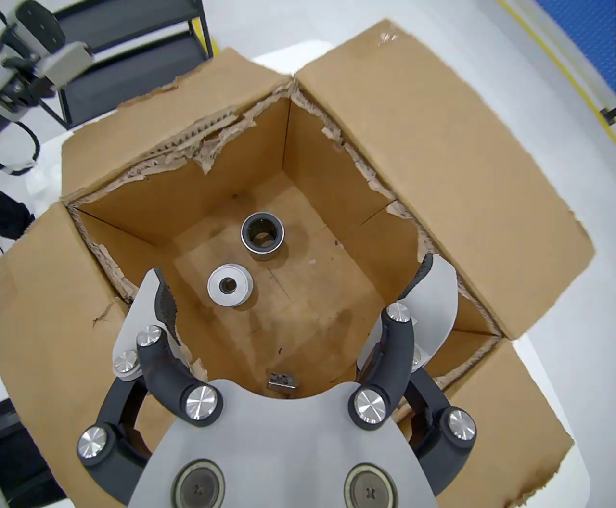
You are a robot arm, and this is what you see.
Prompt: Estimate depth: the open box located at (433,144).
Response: 8.1 inches, roughly.

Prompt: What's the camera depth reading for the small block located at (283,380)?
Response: It's roughly 11.8 inches from the lens.

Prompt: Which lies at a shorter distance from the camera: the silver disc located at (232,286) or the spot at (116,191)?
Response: The spot at (116,191) is closest.

